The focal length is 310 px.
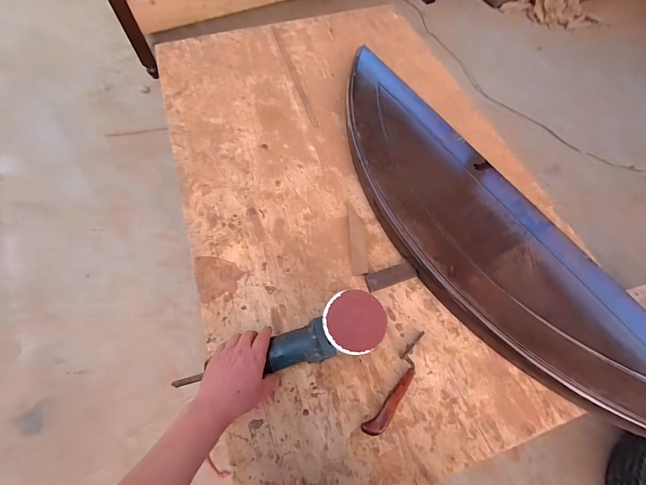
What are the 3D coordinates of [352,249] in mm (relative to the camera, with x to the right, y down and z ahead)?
(61, 15, 626)

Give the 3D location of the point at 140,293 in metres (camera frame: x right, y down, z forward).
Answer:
(-0.775, 0.217, 1.312)

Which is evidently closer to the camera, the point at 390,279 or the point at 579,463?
the point at 390,279

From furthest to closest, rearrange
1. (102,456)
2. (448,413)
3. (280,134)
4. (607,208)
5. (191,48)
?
(607,208), (102,456), (191,48), (280,134), (448,413)

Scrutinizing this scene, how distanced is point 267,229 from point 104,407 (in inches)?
39.94

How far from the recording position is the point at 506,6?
7.075 feet

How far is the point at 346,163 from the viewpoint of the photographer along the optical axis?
2.409 feet

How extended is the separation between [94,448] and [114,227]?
0.912 meters

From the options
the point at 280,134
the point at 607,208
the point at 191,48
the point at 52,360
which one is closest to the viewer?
the point at 280,134

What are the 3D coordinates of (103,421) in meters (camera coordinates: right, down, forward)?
(-0.768, 0.627, 1.085)

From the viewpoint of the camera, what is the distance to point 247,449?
48.2 centimetres

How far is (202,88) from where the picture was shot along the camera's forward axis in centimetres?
84.2

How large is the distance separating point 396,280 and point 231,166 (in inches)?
17.87

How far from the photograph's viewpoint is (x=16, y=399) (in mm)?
1111

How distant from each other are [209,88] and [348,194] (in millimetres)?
499

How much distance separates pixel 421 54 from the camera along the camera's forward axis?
91.1cm

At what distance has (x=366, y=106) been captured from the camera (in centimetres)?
73.5

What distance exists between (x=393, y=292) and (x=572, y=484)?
3.701 ft

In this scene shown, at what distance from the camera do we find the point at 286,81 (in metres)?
0.856

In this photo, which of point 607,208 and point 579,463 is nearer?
point 579,463

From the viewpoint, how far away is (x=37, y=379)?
1157mm

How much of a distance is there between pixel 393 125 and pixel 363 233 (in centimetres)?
27.7
